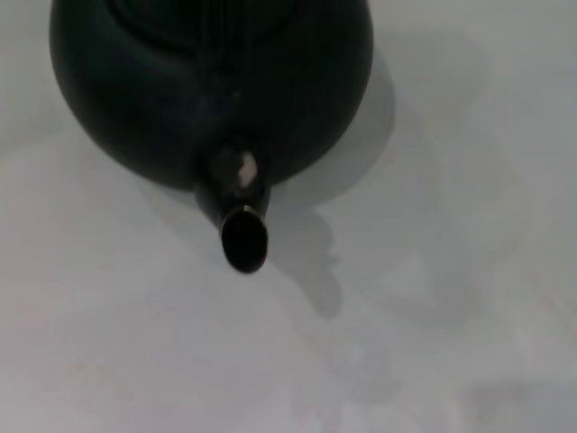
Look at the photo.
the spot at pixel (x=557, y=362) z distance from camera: 22.7 centimetres
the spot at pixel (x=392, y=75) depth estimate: 27.2 centimetres
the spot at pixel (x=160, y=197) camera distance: 24.4 centimetres
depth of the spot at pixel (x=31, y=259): 23.1 centimetres
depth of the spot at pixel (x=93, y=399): 21.3 centimetres
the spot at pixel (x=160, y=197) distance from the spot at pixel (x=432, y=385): 14.0 centimetres
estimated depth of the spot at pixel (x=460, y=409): 21.8 centimetres
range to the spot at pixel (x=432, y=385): 22.1 centimetres
